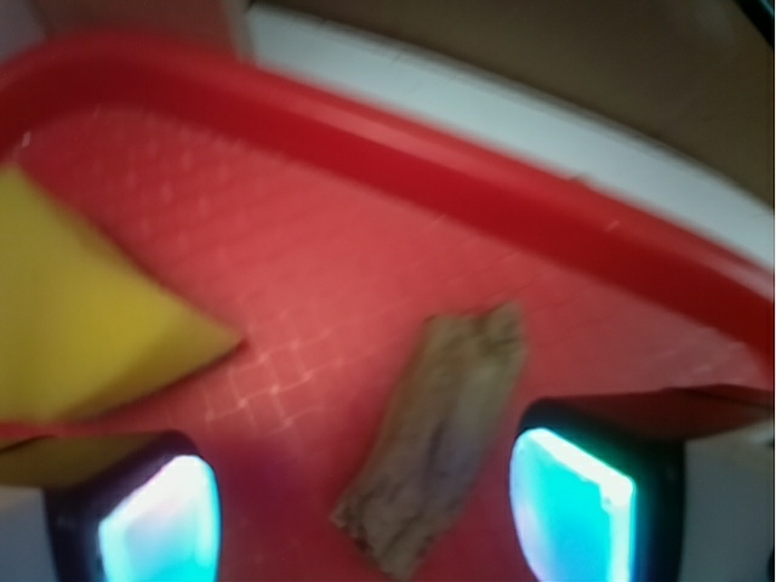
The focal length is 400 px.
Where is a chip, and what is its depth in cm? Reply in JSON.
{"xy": [437, 443], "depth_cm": 8.2}
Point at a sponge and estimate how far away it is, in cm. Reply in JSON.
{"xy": [85, 315], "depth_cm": 7.2}
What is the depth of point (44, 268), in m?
0.074
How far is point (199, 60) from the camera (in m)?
0.104
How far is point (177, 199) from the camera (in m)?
0.109
